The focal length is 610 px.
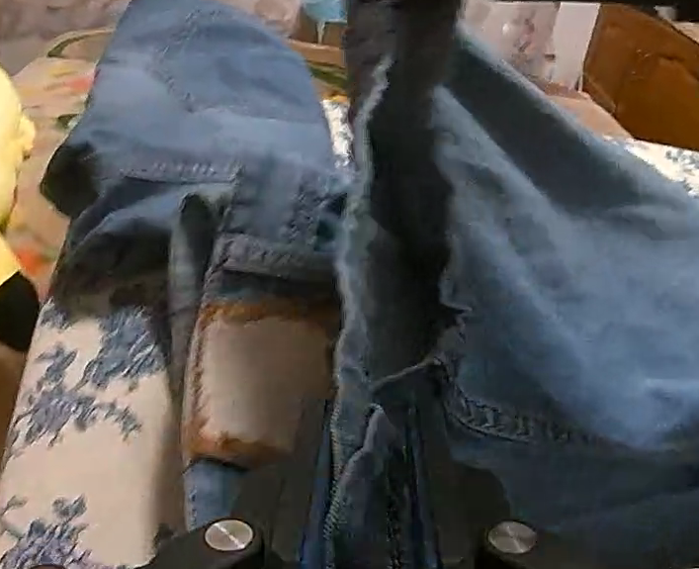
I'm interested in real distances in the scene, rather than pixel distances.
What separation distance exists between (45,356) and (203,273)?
0.076m

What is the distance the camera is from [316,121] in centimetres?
36.3

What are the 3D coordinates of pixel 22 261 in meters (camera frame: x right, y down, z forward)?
(-0.328, -0.021, 0.554)

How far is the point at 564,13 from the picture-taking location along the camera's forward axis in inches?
80.99

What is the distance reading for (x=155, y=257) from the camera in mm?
268

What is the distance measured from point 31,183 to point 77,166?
49.4cm

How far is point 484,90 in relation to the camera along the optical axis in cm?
22.1

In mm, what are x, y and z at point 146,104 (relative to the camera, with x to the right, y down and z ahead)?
(-116, -102, 327)

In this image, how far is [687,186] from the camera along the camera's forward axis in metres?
0.502

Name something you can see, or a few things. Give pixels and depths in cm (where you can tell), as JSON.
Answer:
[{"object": "blue-and-white floral sheet", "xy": [70, 400], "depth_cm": 21.7}, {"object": "jeans", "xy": [583, 281]}]

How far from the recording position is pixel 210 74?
0.376 meters

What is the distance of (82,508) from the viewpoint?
18.3cm

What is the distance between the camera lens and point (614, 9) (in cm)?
198.1

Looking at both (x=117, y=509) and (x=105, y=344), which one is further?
(x=105, y=344)

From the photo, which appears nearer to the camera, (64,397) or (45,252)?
(64,397)

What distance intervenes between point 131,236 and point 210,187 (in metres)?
0.041

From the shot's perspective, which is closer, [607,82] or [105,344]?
[105,344]

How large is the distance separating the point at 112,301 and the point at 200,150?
0.081 meters
